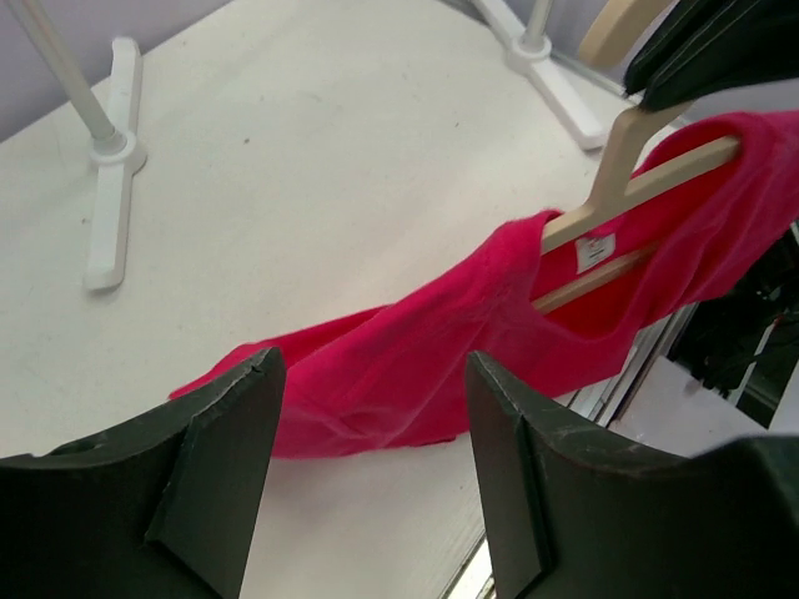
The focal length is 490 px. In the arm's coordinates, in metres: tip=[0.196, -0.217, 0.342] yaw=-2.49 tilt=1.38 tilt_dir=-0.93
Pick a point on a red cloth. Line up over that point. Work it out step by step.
Red cloth: at (376, 374)
Where the gripper would land: (363, 494)
Offset right in the picture ≈ 0.004 m
Offset up in the picture ≈ 0.030 m
Picture right, in the arm's axes = (cos(yaw), sin(yaw)) = (cos(-2.49), sin(-2.49)) = (-0.795, -0.606)
Picture up, in the arm's axes = (-sin(yaw), cos(yaw)) = (0.606, -0.795)
Move = offset right × picture right + offset up × picture up = 0.004 × (-0.795, -0.606) + 0.030 × (0.606, -0.795) = (0.015, -0.026) m
Goal = tip + move = (0.196, -0.217) + (0.015, -0.026) = (0.211, -0.243) m
Length of the move = √(0.015² + (-0.026)²) = 0.030 m
Already lined up (within 0.02 m)? 0.030 ≥ 0.02, so no
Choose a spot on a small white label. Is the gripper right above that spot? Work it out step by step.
Small white label: at (594, 250)
Where the gripper would land: (363, 494)
Offset right in the picture ≈ 0.125 m
Offset up in the picture ≈ 0.101 m
Picture right, in the arm's axes = (cos(yaw), sin(yaw)) = (cos(-2.49), sin(-2.49)) = (-0.795, -0.606)
Picture up, in the arm's axes = (-sin(yaw), cos(yaw)) = (0.606, -0.795)
Move = offset right × picture right + offset up × picture up = 0.125 × (-0.795, -0.606) + 0.101 × (0.606, -0.795) = (-0.038, -0.156) m
Goal = tip + move = (0.196, -0.217) + (-0.038, -0.156) = (0.158, -0.373) m
Length of the move = √((-0.038)² + (-0.156)²) = 0.161 m
Lined up (within 0.02 m)? 0.161 ≥ 0.02, so no
